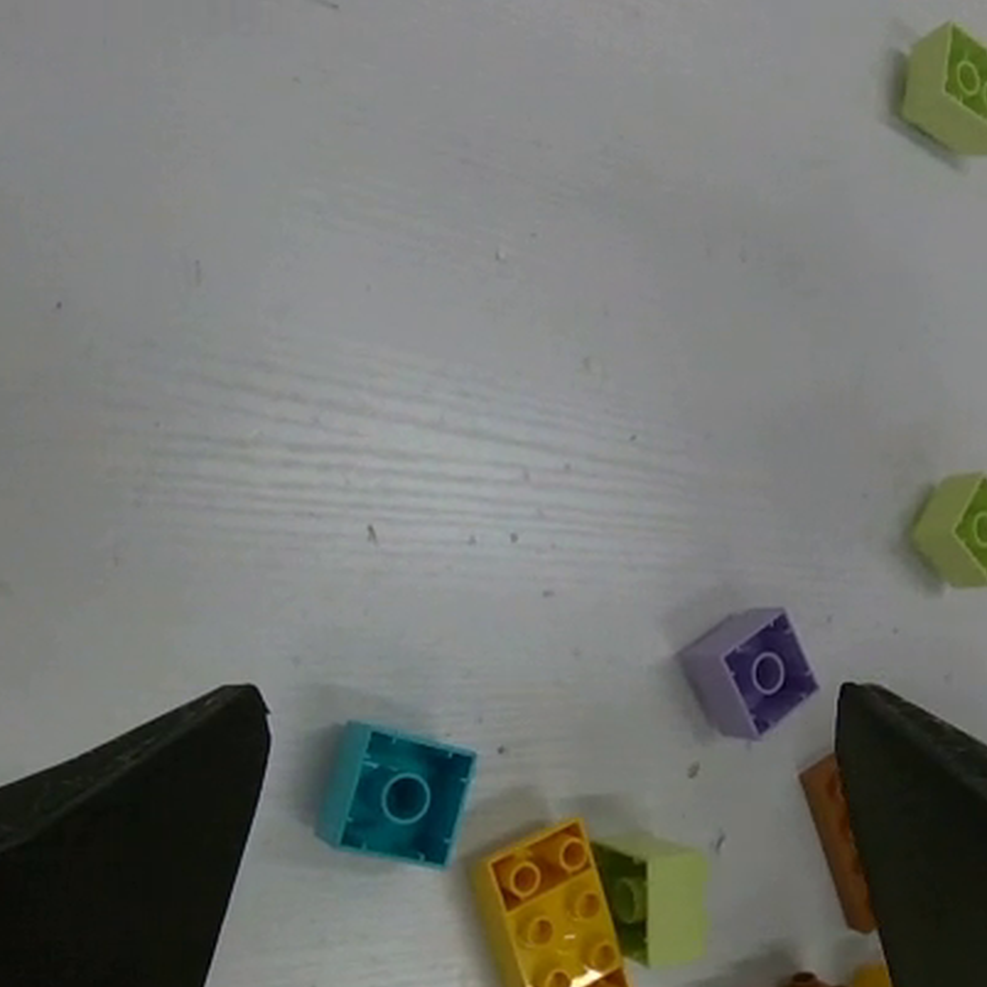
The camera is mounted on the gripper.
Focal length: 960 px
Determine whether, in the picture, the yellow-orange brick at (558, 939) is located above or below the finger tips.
Below.

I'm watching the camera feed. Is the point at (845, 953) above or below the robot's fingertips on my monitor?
Below.

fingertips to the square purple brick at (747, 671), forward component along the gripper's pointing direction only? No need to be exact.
9 cm.

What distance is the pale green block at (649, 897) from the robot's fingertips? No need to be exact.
14 cm.

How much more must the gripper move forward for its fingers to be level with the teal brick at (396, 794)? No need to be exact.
4 cm.

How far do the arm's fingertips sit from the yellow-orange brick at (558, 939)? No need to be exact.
14 cm.

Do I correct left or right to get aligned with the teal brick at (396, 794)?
Left.

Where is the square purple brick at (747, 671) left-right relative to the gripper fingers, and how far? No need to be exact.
Right by 6 cm.

